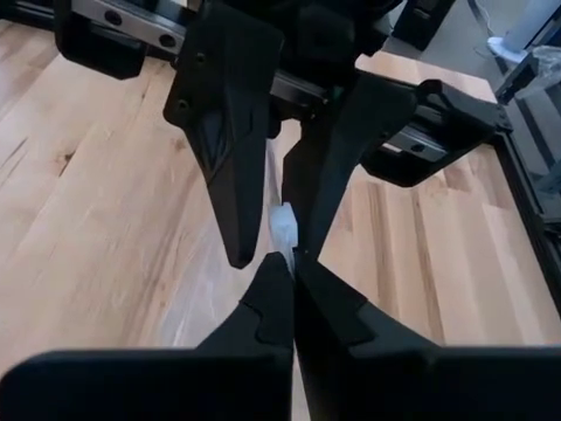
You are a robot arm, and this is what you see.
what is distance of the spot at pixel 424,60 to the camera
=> About 226.4 centimeters
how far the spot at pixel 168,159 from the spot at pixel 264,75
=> About 30.6 centimeters
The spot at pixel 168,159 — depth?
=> About 41.0 centimeters
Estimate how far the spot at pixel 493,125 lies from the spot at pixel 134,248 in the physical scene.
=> About 29.0 centimeters
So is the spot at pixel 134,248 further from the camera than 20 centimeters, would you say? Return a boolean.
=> True
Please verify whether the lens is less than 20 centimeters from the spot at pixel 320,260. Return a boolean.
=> False
